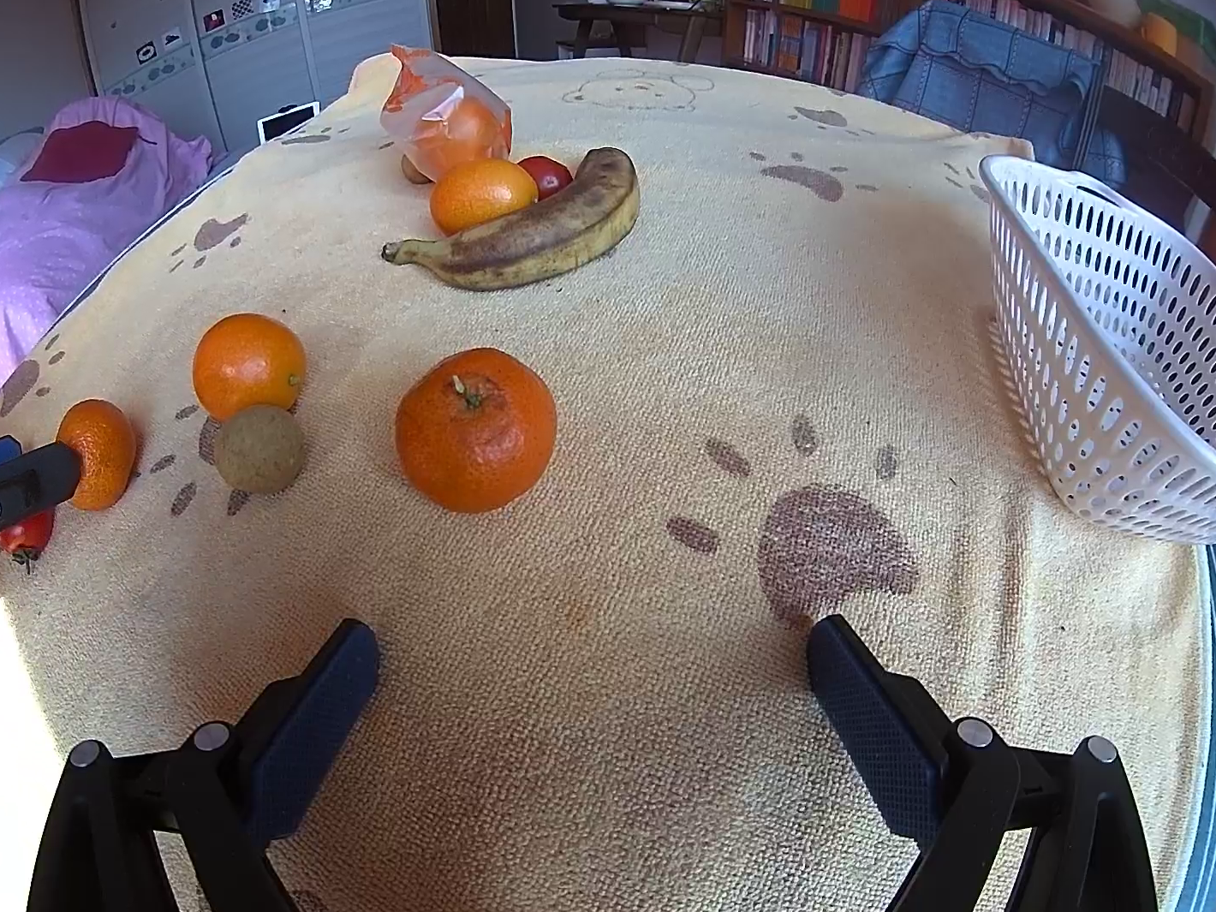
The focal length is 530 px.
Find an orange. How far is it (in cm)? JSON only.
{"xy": [476, 423], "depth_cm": 11.2}
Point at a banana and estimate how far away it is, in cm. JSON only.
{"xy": [567, 229], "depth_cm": 17.3}
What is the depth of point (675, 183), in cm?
23.1
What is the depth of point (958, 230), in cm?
21.6
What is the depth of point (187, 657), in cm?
10.7
